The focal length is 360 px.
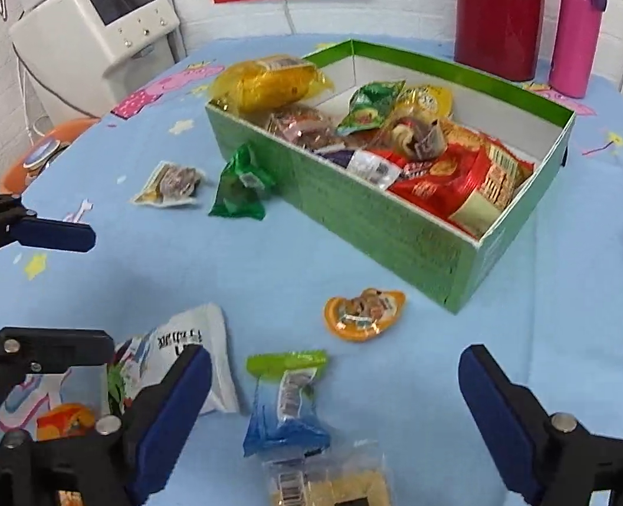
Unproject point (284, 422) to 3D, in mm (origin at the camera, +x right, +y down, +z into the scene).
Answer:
(-14, 85, 169)

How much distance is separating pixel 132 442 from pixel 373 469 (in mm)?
145

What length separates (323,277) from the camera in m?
0.255

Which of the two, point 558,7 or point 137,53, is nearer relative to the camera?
point 558,7

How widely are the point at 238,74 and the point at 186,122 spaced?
198 millimetres

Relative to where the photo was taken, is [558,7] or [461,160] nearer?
[461,160]

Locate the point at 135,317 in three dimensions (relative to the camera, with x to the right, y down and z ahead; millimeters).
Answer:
(-138, 50, 257)

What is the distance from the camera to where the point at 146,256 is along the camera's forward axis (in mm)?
297

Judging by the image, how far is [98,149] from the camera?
0.462 metres

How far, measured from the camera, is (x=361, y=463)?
17.0 centimetres

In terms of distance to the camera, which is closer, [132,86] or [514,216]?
[514,216]

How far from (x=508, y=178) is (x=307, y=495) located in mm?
229

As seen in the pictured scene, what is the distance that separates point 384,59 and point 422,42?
0.257 meters

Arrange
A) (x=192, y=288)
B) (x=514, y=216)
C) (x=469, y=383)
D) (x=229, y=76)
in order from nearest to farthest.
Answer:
(x=469, y=383)
(x=514, y=216)
(x=192, y=288)
(x=229, y=76)

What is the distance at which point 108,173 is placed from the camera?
1.332 ft

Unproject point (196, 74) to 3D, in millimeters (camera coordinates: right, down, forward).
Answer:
(-218, -331, 594)

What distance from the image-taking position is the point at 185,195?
0.324 m

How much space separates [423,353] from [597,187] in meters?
0.256

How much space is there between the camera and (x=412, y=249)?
211 mm

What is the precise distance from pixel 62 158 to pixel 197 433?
51.0 cm

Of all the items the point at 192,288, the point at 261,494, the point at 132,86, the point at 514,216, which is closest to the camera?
the point at 261,494

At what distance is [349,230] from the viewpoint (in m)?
0.258

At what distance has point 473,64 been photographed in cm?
45.1
